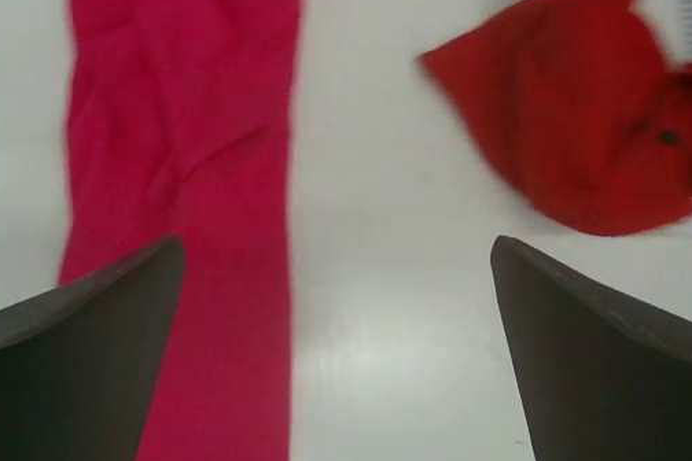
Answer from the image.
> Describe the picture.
Two dark gripper fingers are over a white surface, with a long pinkish-red cloth on the left and a crumpled red cloth at the upper right.
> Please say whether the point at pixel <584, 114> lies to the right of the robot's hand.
yes
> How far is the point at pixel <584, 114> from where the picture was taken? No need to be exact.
0.45 m
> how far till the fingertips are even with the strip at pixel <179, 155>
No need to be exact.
0.23 m
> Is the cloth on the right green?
No, it's red.
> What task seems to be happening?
Probably handling or folding cloth.
